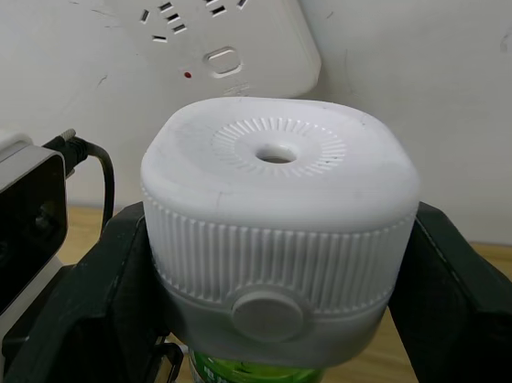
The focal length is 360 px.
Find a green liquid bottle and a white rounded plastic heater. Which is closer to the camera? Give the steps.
Green liquid bottle: at (209, 370), depth ≈ 8.2 cm
White rounded plastic heater: at (282, 201), depth ≈ 6.0 cm
Depths: 6.0 < 8.2
Closer to the camera: white rounded plastic heater
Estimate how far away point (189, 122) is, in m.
0.087
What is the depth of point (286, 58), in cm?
19.4
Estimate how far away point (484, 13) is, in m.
0.166
